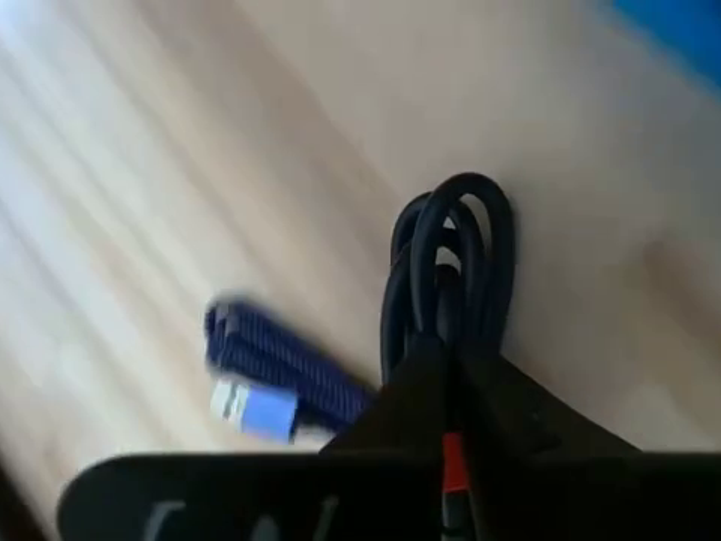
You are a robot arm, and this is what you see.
The pale plug at 265,394 — how wide is it in reality?
=> 0.6 inches.
please estimate depth for the pale plug at 265,394
=> 5.7 inches.
